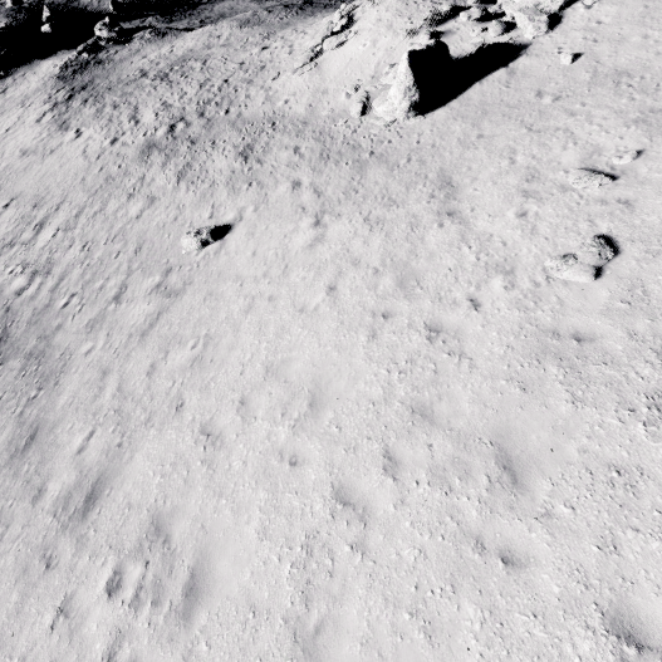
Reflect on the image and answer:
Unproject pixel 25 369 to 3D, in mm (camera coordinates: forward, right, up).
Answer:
(15066, -11216, -1452)

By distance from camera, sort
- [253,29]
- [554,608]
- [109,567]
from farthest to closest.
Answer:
1. [253,29]
2. [109,567]
3. [554,608]

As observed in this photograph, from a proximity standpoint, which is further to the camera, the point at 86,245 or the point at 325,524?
the point at 86,245

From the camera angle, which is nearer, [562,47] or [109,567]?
[109,567]

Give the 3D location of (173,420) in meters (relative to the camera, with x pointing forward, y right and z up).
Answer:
(10.49, -4.05, -2.32)

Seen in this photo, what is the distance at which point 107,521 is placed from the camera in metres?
9.04

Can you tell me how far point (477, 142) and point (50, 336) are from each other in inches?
688

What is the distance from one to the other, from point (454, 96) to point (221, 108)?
15334 millimetres

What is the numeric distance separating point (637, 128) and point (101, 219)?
2261 cm

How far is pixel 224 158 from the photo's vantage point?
2101 centimetres

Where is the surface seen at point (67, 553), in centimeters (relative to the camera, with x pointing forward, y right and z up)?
(890, -578, -490)

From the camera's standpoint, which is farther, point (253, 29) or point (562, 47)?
point (253, 29)

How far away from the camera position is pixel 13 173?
91.7ft

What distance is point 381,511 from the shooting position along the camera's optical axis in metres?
6.70

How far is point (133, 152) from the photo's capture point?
2522 centimetres

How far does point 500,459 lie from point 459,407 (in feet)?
4.00

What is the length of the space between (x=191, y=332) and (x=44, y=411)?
17.4 feet

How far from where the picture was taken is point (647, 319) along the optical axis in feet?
23.0

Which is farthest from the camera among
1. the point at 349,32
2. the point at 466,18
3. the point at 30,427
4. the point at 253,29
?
the point at 253,29

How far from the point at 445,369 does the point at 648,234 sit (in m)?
5.12

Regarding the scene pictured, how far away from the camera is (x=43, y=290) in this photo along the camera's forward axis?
60.6ft

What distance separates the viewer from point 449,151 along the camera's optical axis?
14205mm

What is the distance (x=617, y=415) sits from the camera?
243 inches
